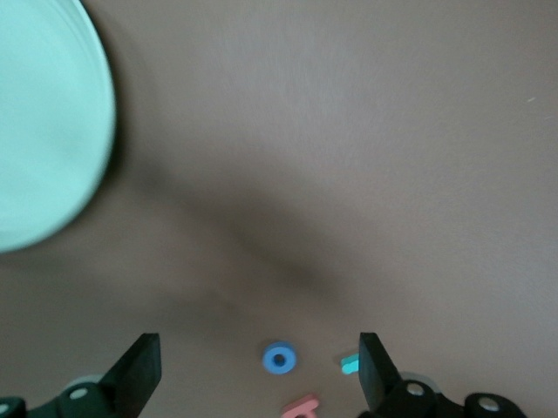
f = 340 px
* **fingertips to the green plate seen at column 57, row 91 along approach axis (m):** 0.066
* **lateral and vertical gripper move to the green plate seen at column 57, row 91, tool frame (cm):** 13.6 left, then 13.6 up
